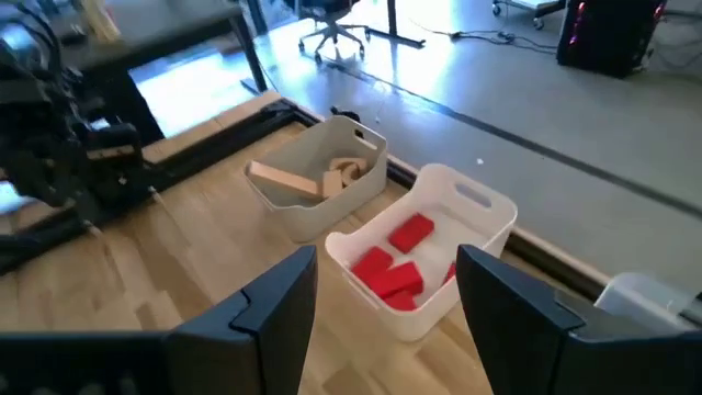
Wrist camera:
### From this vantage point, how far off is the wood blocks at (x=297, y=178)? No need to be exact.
57 centimetres

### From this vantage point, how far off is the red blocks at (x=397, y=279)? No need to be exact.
42 centimetres

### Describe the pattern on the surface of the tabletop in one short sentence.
The tabletop has a patchwork of wood strips in lighter and darker brown tones.

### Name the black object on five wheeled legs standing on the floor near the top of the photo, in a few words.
An office chair

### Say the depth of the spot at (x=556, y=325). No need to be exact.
6 centimetres

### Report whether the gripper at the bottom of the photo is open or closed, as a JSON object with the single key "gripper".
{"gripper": "open"}

